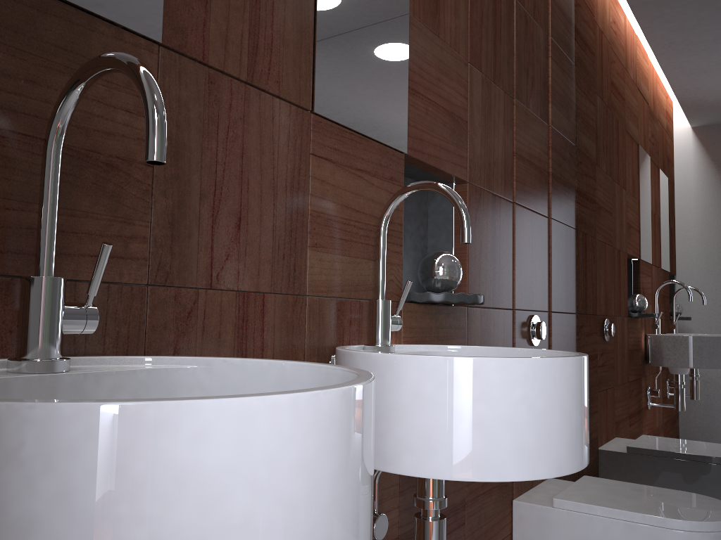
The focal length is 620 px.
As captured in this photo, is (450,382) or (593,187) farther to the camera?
(593,187)

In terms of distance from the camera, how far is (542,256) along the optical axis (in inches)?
80.5

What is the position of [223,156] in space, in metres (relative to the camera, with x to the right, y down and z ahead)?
(-0.20, -0.17, 0.91)

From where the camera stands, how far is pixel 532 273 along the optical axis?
1962mm

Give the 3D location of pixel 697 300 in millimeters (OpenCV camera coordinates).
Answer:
(1135, 103, 2104)

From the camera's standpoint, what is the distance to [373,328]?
1.13 meters

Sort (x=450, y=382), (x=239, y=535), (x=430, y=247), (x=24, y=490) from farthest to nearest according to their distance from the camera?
(x=430, y=247), (x=450, y=382), (x=239, y=535), (x=24, y=490)

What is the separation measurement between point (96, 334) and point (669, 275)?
1981 millimetres

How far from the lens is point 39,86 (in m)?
0.69

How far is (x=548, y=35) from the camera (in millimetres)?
2164

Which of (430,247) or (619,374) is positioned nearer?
(430,247)

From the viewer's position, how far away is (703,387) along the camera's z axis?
2074 mm

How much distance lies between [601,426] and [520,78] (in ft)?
4.12

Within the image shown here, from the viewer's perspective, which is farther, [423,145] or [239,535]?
[423,145]

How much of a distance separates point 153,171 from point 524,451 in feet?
2.04

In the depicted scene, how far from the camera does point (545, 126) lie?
82.9 inches

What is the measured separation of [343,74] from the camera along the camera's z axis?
1154 mm

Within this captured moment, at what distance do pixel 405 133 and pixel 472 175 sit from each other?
35 cm

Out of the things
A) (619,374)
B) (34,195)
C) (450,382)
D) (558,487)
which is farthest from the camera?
(619,374)

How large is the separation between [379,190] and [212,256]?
465mm

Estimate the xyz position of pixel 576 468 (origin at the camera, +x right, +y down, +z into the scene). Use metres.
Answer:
(0.31, 0.29, 0.90)

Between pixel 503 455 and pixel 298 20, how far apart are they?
0.77 meters

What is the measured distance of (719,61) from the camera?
6.96 ft
